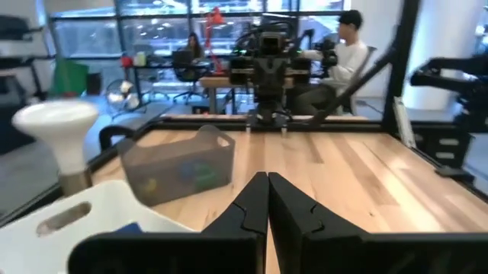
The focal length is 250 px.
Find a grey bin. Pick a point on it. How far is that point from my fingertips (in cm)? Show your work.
Where the fingertips would meet: at (268, 182), depth ~ 11.0 cm
Grey bin: at (180, 168), depth ~ 40.3 cm
Forward = object depth - fingertip depth = 40.3 - 11.0 = 29.3 cm
Right of the fingertips ~ -11.6 cm
Down from the fingertips ~ 2.8 cm
Straight-line distance = sqrt(forward**2 + right**2 + down**2) = sqrt(29.3**2 + (-11.6)**2 + 2.8**2) = 31.6 cm
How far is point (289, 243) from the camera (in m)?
0.073
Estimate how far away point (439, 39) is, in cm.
363.0
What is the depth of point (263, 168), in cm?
53.2
